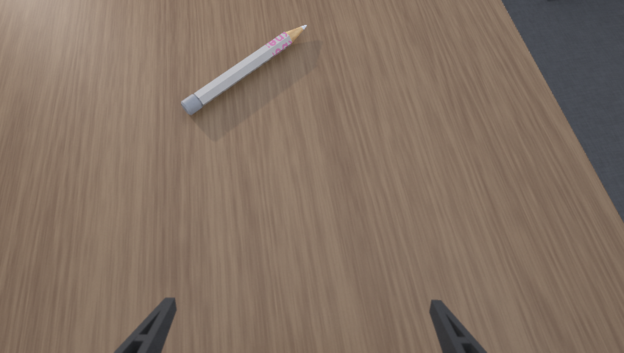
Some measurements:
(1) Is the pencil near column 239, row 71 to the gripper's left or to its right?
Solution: left
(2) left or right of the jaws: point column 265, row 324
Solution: left
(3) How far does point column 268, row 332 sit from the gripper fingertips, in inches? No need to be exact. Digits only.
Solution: 3
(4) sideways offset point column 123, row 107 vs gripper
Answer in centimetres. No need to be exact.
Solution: left 11
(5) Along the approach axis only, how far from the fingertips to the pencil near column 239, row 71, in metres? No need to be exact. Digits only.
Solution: 0.15
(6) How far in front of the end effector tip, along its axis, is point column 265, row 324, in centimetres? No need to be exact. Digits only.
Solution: 5
